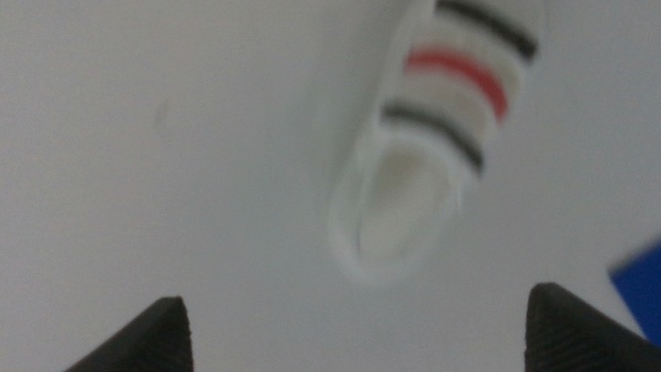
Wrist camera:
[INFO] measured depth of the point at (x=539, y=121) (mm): 230
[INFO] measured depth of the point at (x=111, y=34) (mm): 245
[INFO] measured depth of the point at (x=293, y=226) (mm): 244
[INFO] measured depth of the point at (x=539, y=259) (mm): 235
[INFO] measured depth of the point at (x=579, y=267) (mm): 234
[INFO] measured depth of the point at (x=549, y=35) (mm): 226
